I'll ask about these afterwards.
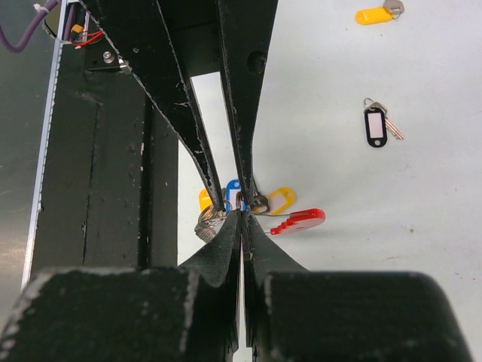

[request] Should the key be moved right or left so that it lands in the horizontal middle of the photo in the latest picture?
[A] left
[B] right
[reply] [A]
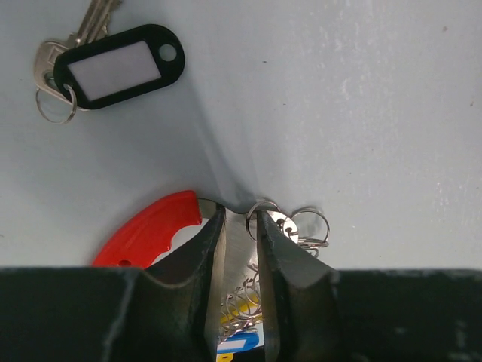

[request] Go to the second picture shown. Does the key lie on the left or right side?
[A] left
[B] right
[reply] [A]
